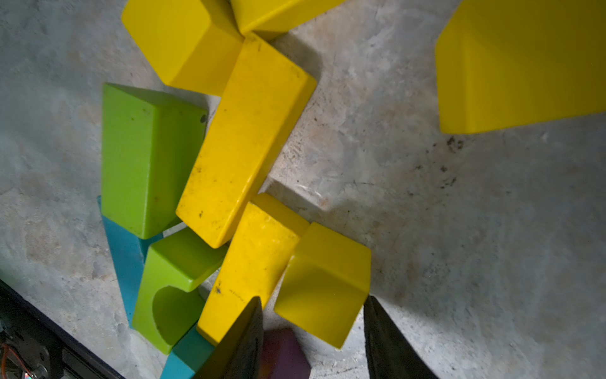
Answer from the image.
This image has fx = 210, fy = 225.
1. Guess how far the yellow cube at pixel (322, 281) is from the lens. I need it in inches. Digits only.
3.1
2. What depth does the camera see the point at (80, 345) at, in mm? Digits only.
205
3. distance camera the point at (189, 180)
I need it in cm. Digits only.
10.7
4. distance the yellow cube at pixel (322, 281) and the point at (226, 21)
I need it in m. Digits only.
0.099
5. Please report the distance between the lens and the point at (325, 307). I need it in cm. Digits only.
8.1
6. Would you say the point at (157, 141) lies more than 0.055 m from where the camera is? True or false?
true
